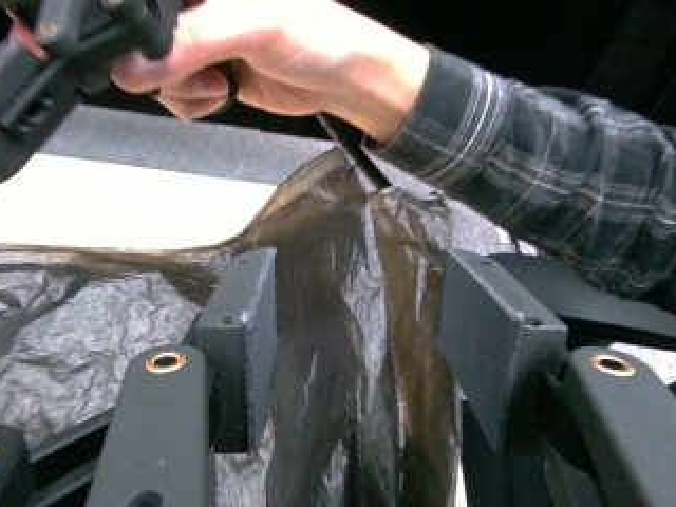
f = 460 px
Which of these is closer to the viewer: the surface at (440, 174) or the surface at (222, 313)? Pretty sure it's the surface at (222, 313).
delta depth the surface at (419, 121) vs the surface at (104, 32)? Estimated 9 cm.
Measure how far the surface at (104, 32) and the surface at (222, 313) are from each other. My estimate is 14 cm.
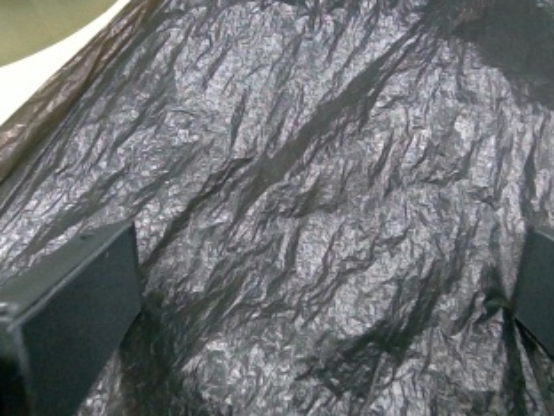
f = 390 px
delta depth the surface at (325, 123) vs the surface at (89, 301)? Estimated 7 cm.
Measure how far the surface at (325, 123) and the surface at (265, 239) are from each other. My estimate is 5 cm.
